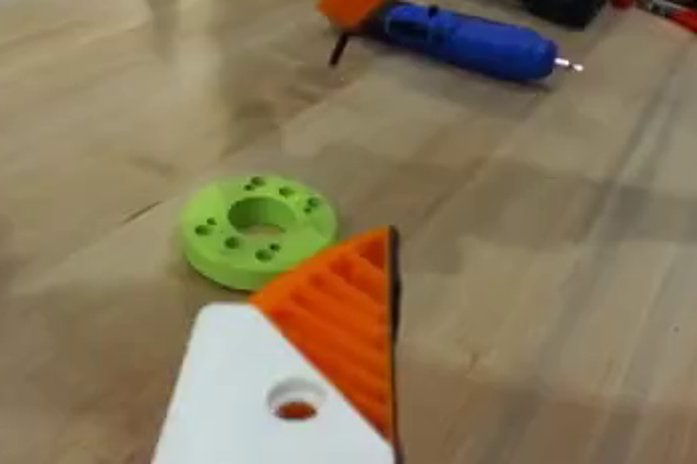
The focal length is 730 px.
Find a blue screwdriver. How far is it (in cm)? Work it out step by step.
Pixel: (475, 41)
Opposite edges: (466, 69), (477, 18)
Size in pixels = sqrt((477 - 466)^2 + (69 - 18)^2) = 52 px
Real size ≈ 4.5 cm
Depth = focal length * real size / size in pixels = 730 * 4.5 / 52 = 63.2 cm
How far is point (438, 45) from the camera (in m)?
0.653
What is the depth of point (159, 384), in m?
0.339
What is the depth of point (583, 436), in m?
0.359
